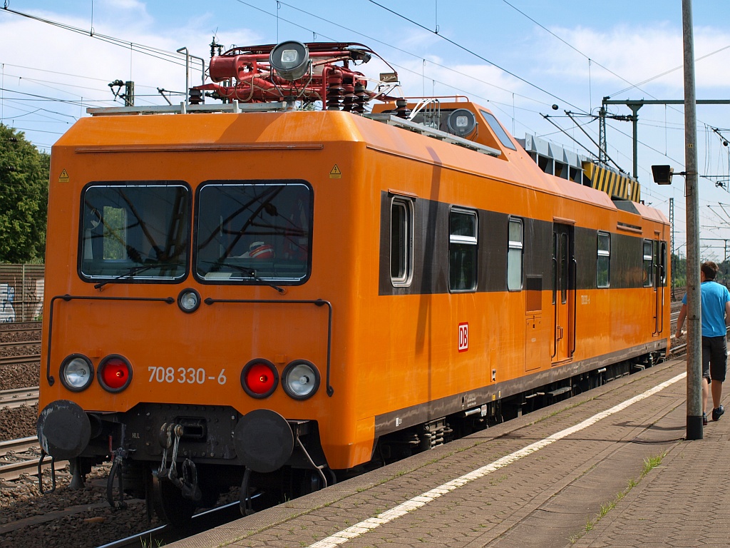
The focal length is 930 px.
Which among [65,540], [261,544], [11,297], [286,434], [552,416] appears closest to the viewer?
[261,544]

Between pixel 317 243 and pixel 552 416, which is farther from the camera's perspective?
pixel 552 416

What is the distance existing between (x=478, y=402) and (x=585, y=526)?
3.37 metres

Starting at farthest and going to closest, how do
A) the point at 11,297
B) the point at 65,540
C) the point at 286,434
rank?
the point at 11,297
the point at 65,540
the point at 286,434

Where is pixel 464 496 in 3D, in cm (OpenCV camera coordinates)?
(69, 155, 649)

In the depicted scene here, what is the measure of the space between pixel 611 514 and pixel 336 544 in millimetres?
1915

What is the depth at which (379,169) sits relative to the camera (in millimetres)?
7012

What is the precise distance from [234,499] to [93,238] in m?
3.01

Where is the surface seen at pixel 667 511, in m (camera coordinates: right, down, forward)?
(1.98, 1.55, 6.08)

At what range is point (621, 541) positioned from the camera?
537 centimetres

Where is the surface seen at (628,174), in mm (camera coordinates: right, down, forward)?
(4919, -1857, 17359)

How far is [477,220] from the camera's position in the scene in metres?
8.86

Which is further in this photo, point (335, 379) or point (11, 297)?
point (11, 297)

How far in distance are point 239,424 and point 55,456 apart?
4.69ft

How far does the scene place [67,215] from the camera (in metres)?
7.18

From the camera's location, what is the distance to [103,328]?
695 cm

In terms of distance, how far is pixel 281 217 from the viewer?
22.4ft

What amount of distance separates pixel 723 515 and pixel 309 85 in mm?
4772

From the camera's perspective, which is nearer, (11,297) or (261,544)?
(261,544)

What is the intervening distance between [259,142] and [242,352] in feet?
5.07

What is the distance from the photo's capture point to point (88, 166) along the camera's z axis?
7168mm

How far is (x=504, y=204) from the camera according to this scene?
31.2ft

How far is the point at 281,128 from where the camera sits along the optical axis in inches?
271
